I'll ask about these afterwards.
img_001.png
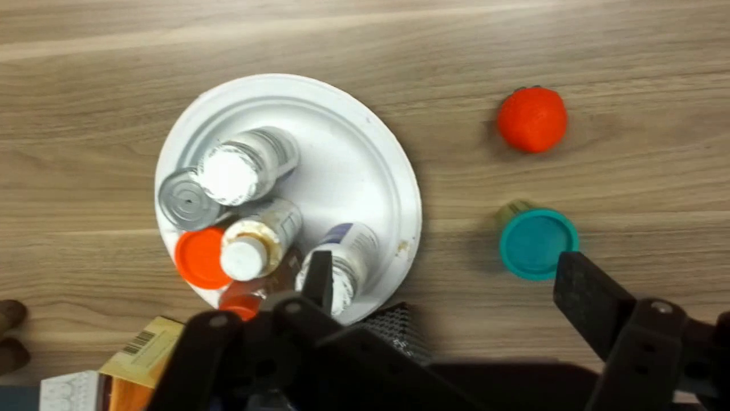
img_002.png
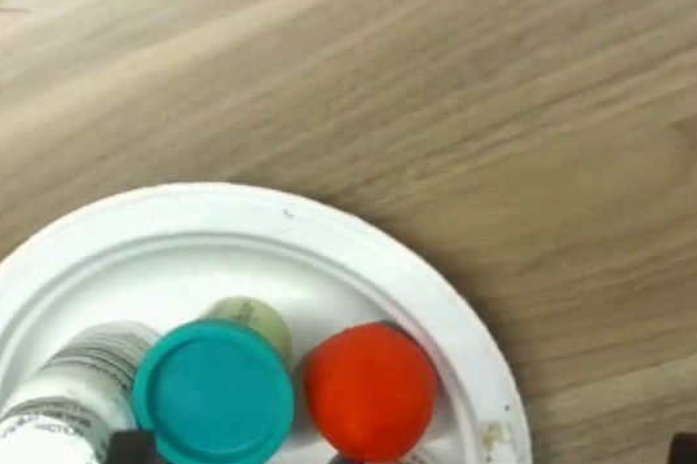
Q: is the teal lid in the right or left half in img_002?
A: Left
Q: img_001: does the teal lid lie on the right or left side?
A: Right
